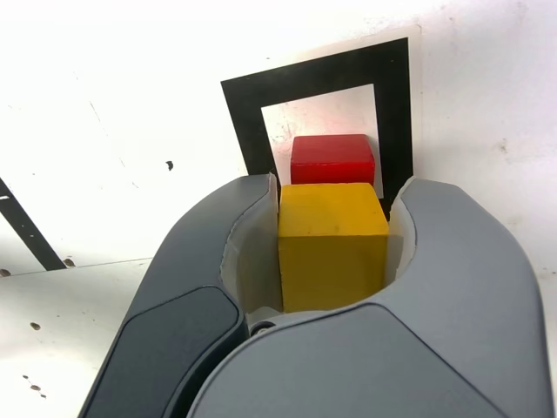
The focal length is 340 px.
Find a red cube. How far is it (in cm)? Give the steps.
Pixel: (332, 159)
Edge pixels: (291, 158), (375, 160)
Size in pixels = √((375 - 291)² + (160 - 158)²) = 84 px
Actual size ≈ 4.0 cm
Depth = focal length × actual size / size in pixels = 340 × 4.0 / 84 = 16.2 cm
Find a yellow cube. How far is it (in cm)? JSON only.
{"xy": [331, 243], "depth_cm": 11.8}
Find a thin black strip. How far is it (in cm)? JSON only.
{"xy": [24, 222], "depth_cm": 25.0}
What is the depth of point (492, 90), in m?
0.173
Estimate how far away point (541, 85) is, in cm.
17.0
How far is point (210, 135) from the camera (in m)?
0.200
